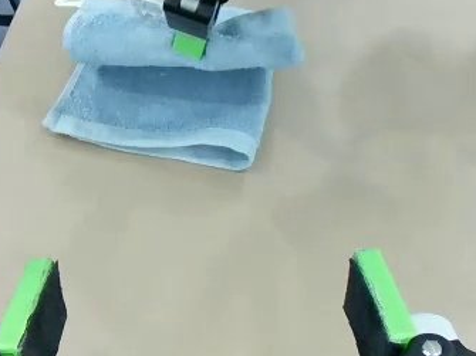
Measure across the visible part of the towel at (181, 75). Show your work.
True size ~ 17.1 cm
Opposite edges: (71, 57), (270, 91)
Apparent size = sqrt((270 - 71)**2 + (91 - 57)**2) = 202 px
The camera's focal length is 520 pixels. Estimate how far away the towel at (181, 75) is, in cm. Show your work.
Distance from the camera = focal length * true size / apparent size = 520 * 17.1 / 202 = 44.0 cm
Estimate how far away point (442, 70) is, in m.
0.49
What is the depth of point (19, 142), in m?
0.42
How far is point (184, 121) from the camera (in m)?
0.43
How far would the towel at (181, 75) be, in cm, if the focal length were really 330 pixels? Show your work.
Distance from the camera = focal length * true size / apparent size = 330 * 17.1 / 202 = 27.9 cm
